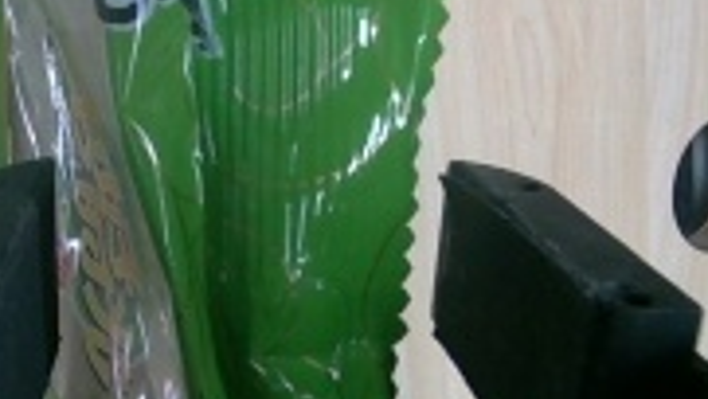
Who is nearer to the camera, the point at column 181, row 287 or the point at column 526, row 334? The point at column 181, row 287.
Who is nearer to the camera, the green snack packet at column 228, row 95 or the point at column 557, row 91? The green snack packet at column 228, row 95.
Who is nearer to the camera, the point at column 88, row 13 or the point at column 698, row 25? The point at column 88, row 13.
How far off is the point at column 318, row 224 from whoever took this picture? 7.4 centimeters.
Give the depth of the point at column 162, row 283 relative to the camera. 6.5 centimeters.
what's the real distance the point at column 557, row 91 to the green snack packet at column 228, row 95 22.6 centimeters.
